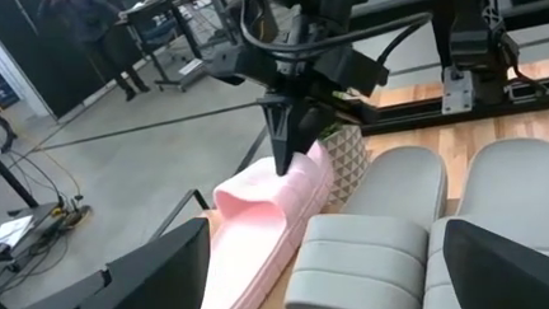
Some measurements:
1. Tell me the distance from the viewpoint to the spot at [87, 253]. No need to be exact.
Approximately 252 centimeters.
2. The spot at [111, 10] is how far from the camera? No need to be exact.
The camera is 449 centimeters from the spot at [111, 10].
3. I'm trying to tell which is farther from the camera, the spot at [342, 22] or the spot at [310, 148].
Probably the spot at [310, 148].
4. Determine whether the spot at [445, 108] is positioned at a distance of less than 170 centimeters from the camera. (yes/no)
Yes
5. Estimate how far from the lens the spot at [170, 23] is. No need to be exact.
About 459 centimeters from the camera.
